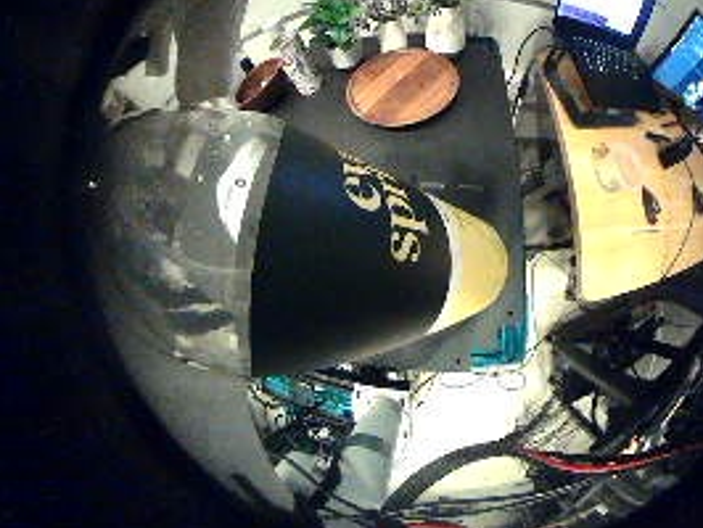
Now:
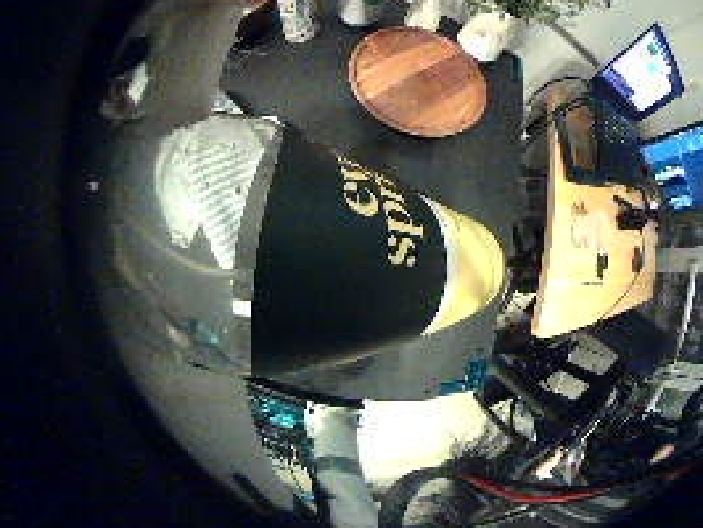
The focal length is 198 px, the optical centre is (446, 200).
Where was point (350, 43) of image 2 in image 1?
[346, 81]
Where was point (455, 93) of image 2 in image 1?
[432, 84]
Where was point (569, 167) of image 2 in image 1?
[576, 115]
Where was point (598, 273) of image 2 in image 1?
[648, 218]
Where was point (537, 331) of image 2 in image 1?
[585, 292]
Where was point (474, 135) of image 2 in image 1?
[462, 112]
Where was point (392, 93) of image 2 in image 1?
[382, 103]
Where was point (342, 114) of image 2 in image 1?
[352, 131]
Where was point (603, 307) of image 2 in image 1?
[666, 258]
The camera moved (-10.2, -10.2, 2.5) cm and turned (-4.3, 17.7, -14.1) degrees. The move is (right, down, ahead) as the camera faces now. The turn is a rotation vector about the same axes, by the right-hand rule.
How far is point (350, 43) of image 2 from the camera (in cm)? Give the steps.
Same point in image 1: (346, 81)
Lens distortion: too large to triangulate
Estimated depth ≈ 31.3 cm
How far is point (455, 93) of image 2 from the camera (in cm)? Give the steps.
Same point in image 1: (432, 84)
Lens distortion: too large to triangulate
Estimated depth ≈ 34.3 cm
